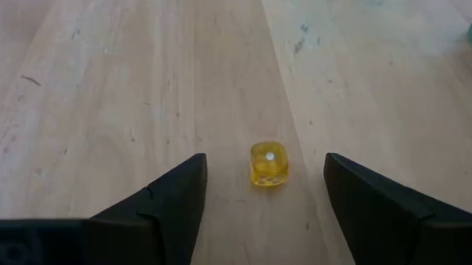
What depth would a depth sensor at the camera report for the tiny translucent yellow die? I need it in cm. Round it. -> Around 10 cm.
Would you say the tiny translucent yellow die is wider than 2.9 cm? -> No.
